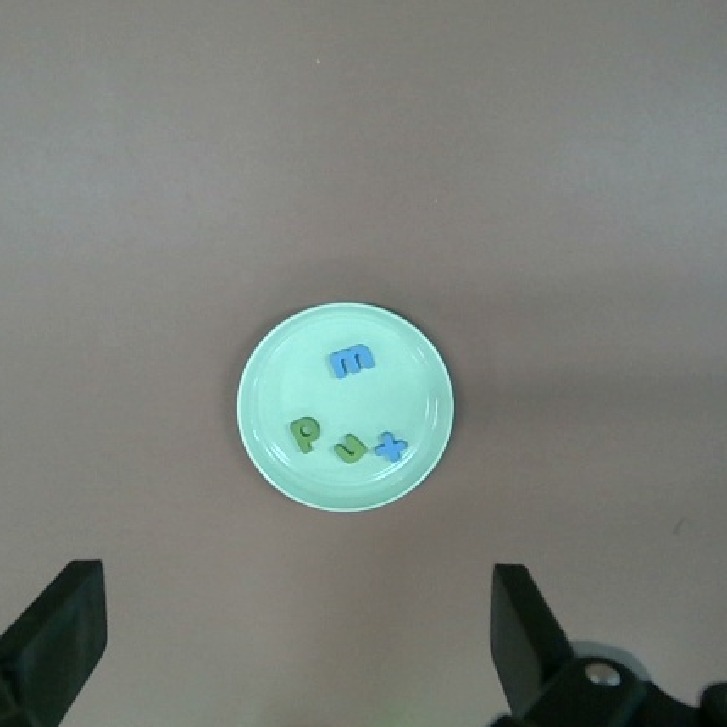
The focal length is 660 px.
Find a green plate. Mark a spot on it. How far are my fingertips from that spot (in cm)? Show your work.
Where the fingertips would meet: at (298, 601), depth ≈ 16.4 cm
Green plate: at (283, 382), depth ≈ 62.4 cm
Ahead = object depth − fingertip depth = 62.4 − 16.4 = 46.0 cm
Right of the fingertips ≈ -4.2 cm
Down from the fingertips ≈ -3.5 cm
Straight-line distance = √(ahead² + right² + down²) = √(46.0² + (-4.2)² + (-3.5)²) = 46.3 cm
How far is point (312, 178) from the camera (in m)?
0.594
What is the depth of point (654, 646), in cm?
68.5
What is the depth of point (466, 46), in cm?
57.6
